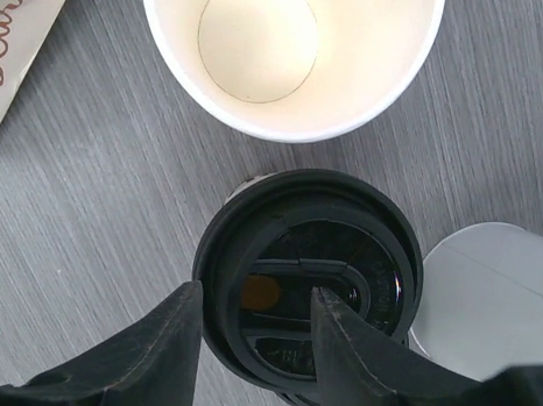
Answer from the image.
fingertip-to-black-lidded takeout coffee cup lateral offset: right: 1.2 cm
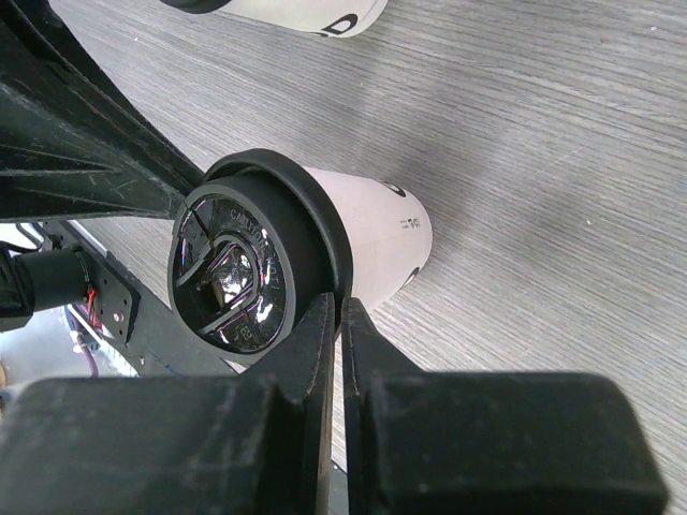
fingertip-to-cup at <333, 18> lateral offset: left: 0.4 cm
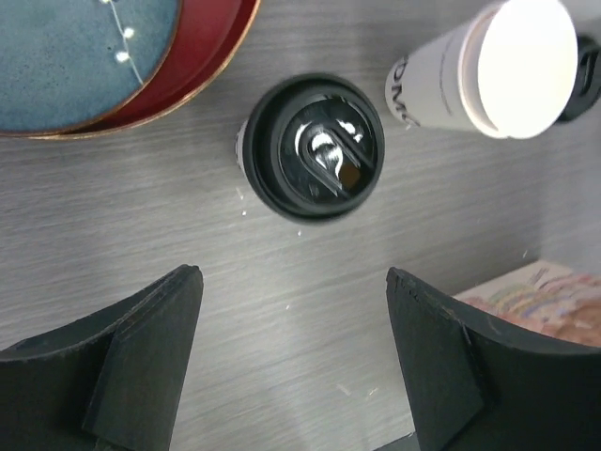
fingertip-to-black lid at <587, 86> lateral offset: right: 30.1 cm
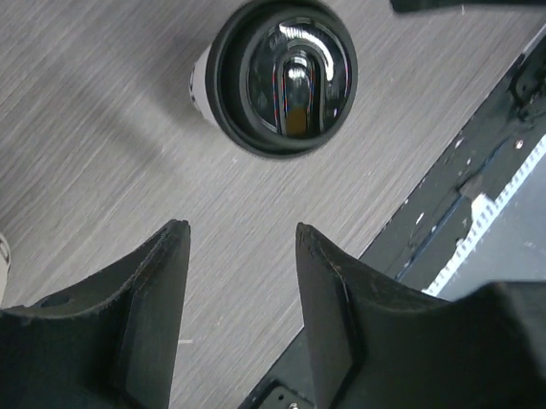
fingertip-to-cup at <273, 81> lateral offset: right: 1.6 cm
